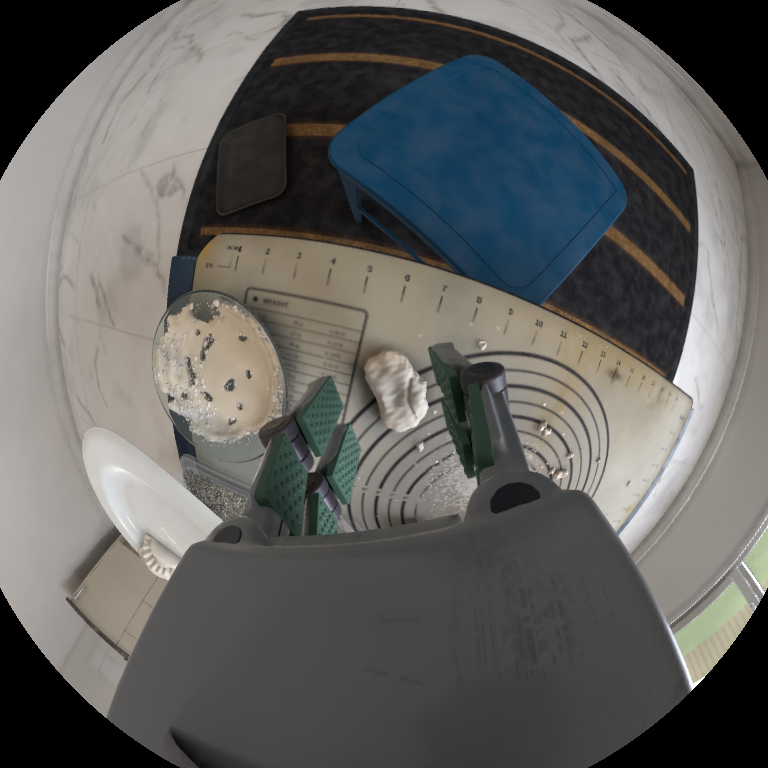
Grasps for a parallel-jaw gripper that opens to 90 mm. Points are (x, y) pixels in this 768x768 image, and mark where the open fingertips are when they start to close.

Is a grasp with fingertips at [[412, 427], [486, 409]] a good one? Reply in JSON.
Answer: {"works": false, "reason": "finger_hits_object"}

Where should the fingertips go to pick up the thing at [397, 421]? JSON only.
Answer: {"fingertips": [[361, 399], [439, 374]]}

